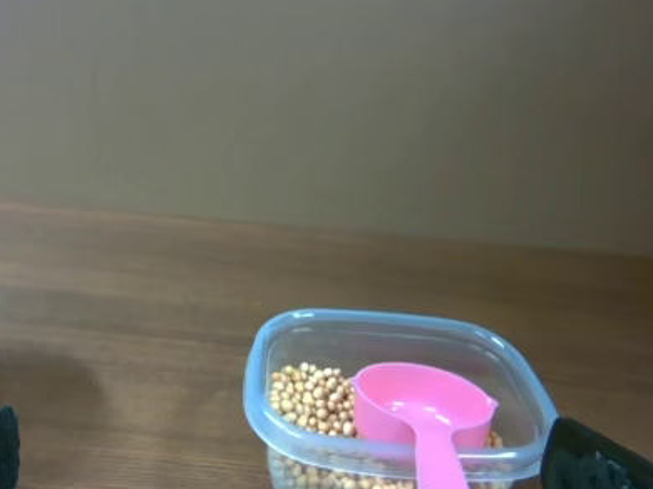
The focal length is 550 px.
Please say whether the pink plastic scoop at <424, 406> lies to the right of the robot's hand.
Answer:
Yes
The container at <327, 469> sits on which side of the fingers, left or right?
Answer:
Right
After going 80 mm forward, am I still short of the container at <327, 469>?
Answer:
Yes
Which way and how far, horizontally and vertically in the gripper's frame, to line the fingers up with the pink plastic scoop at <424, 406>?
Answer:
Right 8.1 cm, then down 14.6 cm
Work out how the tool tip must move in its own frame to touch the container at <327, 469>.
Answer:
Right 2.1 cm, then down 14.0 cm, then forward 12.4 cm
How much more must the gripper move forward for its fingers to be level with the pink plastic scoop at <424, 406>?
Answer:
17.6 cm
